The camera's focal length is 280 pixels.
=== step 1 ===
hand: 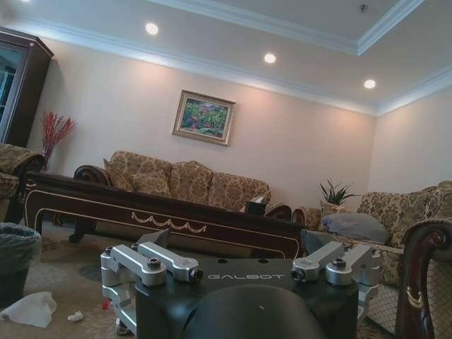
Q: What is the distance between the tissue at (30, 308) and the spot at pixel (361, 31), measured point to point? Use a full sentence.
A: The tissue at (30, 308) and the spot at pixel (361, 31) sit about 3.4 metres from each other.
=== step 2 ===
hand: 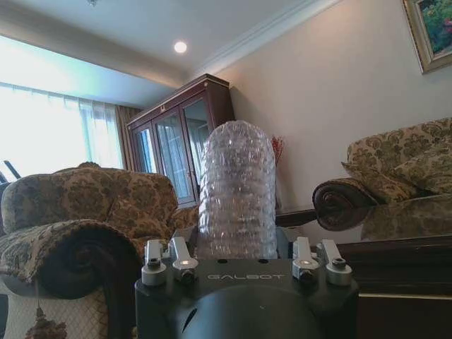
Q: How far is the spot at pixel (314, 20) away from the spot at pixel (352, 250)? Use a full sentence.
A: Going straight from the spot at pixel (314, 20) to the spot at pixel (352, 250) covers 2.6 metres.
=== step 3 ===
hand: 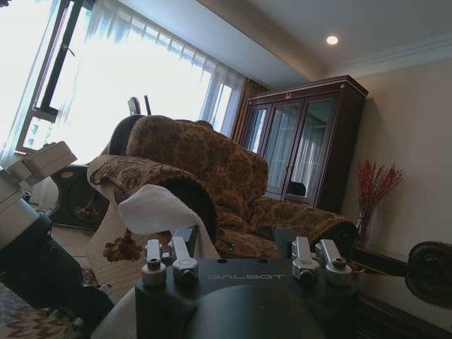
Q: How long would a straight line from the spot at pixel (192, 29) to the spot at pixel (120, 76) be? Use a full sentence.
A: The Euclidean distance from the spot at pixel (192, 29) to the spot at pixel (120, 76) measures 0.9 metres.
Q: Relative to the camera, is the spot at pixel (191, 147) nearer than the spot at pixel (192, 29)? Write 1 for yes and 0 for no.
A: 1
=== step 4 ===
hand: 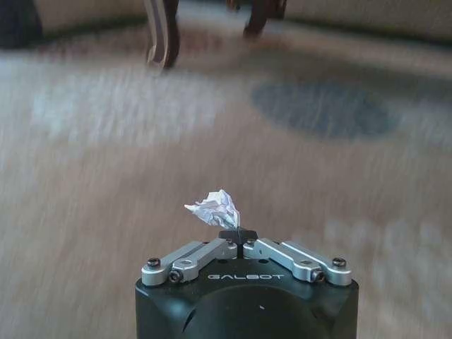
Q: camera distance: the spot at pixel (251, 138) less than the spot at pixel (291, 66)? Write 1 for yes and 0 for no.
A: 1
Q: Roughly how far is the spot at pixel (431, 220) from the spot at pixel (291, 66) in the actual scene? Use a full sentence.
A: The estimated distance from the spot at pixel (291, 66) to the spot at pixel (431, 220) is 0.7 metres.
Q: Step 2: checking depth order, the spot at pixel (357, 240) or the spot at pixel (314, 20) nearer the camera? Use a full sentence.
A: Of the spot at pixel (357, 240) and the spot at pixel (314, 20), the camera is closer to the spot at pixel (357, 240).
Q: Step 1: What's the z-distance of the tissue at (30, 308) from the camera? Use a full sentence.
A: The scene depth at the tissue at (30, 308) is 0.9 metres.
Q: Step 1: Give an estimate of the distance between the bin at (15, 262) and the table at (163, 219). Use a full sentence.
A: A straight line from the bin at (15, 262) to the table at (163, 219) would be 0.7 metres long.
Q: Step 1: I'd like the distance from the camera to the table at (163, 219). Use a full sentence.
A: From where the picture was taken, the table at (163, 219) is about 1.6 metres away.
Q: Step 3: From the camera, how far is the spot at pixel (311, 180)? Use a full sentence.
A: The distance from the camera to the spot at pixel (311, 180) comes out to 2.7 metres.
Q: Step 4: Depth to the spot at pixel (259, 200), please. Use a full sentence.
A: The spot at pixel (259, 200) is at a depth of 0.4 metres.
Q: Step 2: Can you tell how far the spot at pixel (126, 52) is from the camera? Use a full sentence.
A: The spot at pixel (126, 52) is at a depth of 2.9 metres.
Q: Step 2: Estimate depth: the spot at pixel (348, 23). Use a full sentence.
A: The spot at pixel (348, 23) is at a depth of 2.4 metres.
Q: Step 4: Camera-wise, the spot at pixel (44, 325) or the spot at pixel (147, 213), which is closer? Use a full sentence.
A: Between the spot at pixel (44, 325) and the spot at pixel (147, 213), the one closer to the camera is the spot at pixel (44, 325).
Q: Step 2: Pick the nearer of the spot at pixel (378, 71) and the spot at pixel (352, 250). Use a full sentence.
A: Of the spot at pixel (378, 71) and the spot at pixel (352, 250), the shallower in depth is the spot at pixel (352, 250).
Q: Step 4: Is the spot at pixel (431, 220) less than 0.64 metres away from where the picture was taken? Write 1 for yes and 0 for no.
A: 1
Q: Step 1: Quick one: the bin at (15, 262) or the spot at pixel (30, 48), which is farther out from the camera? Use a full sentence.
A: Checking the spot at pixel (30, 48) against the bin at (15, 262), the farther from the camera turns out to be the spot at pixel (30, 48).
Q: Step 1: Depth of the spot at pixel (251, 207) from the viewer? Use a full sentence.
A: The range from the camera to the spot at pixel (251, 207) is 1.8 metres.
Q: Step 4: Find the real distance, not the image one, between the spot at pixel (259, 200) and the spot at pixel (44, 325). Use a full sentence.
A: Measured point to point, the spot at pixel (259, 200) and the spot at pixel (44, 325) are 0.3 metres apart.
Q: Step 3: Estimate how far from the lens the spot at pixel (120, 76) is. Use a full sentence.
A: Relative to the camera, the spot at pixel (120, 76) sits at a depth of 2.9 metres.
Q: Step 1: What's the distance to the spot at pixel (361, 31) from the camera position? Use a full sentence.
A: The distance between the lens and the spot at pixel (361, 31) is 2.8 metres.
